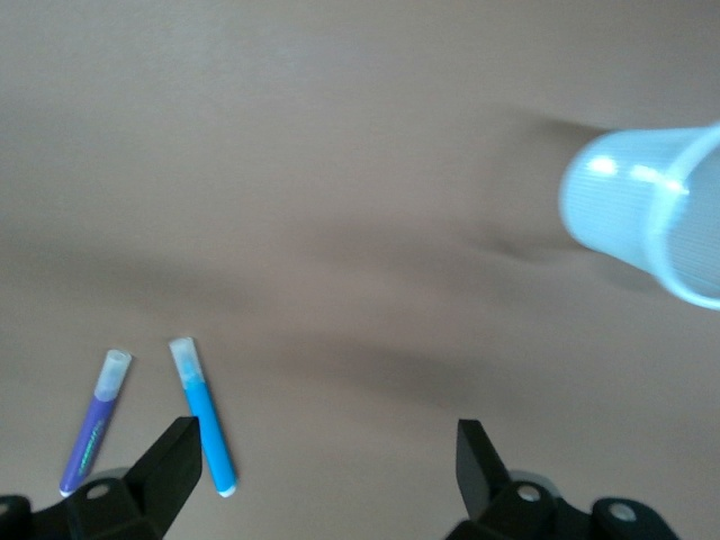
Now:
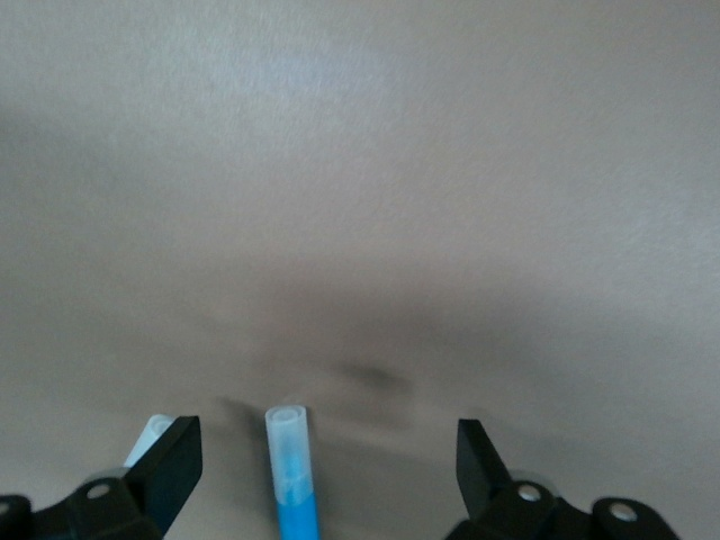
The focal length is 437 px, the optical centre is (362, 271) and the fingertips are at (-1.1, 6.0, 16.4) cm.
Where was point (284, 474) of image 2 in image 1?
[183, 372]
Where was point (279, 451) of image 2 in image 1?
[179, 360]
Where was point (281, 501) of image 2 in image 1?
[184, 386]
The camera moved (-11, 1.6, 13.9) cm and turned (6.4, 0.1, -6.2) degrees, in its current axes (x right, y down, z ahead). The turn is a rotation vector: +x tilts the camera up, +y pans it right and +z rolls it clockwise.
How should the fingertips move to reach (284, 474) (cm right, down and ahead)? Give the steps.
In image 1: (183, 372)
Lens distortion: small
Without the rotation = (183, 372) rotated by (-6.4, -0.1, 6.2) degrees = (164, 404)
Disparity in x = 164 - 284 = -120 px
Pixels from centre = 164 - 362 = -198 px
Depth = (focal length * move right - pixels from centre * move ahead) / disparity = (437 * (-11) - (-198) * 13.9) / (-120) = (-4807 - (-2752.2)) / (-120) = -2054.8 / (-120) = 17.1 cm
Right of the camera = (x - centre x) * depth / focal length = (284 - 362) * 17.1 / 437 = -3.1 cm
Down from the camera = (y - centre y) * depth / focal length = (474 - 271) * 17.1 / 437 = 7.9 cm
Offset = (right, down, depth) - fingertips = (-3.1, 7.9, 17.1) - (-1.1, 6.0, 16.4) = (-2.0, 1.9, 0.7) cm
Between the fingers? no
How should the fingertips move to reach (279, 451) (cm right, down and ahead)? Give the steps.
In image 1: (179, 360)
Lens distortion: small
Without the rotation = (179, 360) rotated by (-6.4, -0.1, 6.2) degrees = (162, 391)
Disparity in x = 162 - 279 = -117 px
Pixels from centre = 162 - 362 = -200 px
Depth = (focal length * move right - pixels from centre * move ahead) / disparity = (437 * (-11) - (-200) * 13.9) / (-117) = (-4807 - (-2780)) / (-117) = -2027 / (-117) = 17.3 cm
Right of the camera = (x - centre x) * depth / focal length = (279 - 362) * 17.3 / 437 = -3.3 cm
Down from the camera = (y - centre y) * depth / focal length = (451 - 271) * 17.3 / 437 = 7.1 cm
Offset = (right, down, depth) - fingertips = (-3.3, 7.1, 17.3) - (-1.1, 6.0, 16.4) = (-2.2, 1.1, 0.9) cm
Between the fingers? maybe
